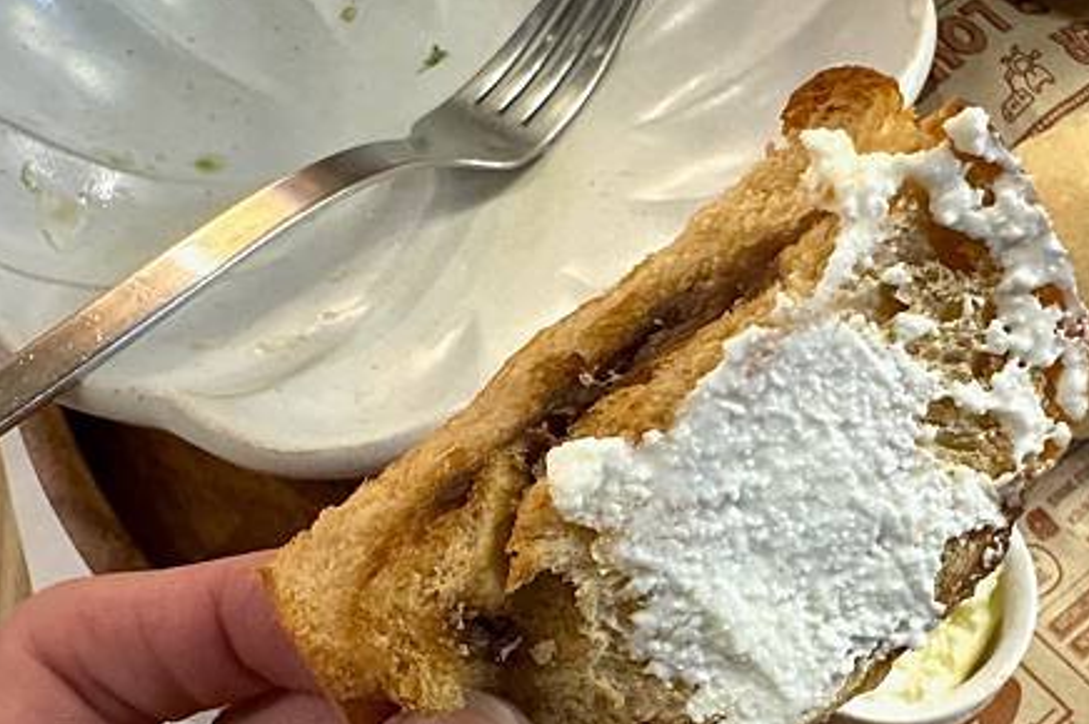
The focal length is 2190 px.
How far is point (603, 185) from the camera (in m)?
0.413
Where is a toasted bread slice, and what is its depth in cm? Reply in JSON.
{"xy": [628, 480], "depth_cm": 25.9}
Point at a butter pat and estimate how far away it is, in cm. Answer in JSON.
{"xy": [945, 650], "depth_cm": 35.9}
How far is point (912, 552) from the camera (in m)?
0.273
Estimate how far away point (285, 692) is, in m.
0.342
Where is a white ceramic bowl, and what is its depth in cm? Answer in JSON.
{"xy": [967, 692], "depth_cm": 35.1}
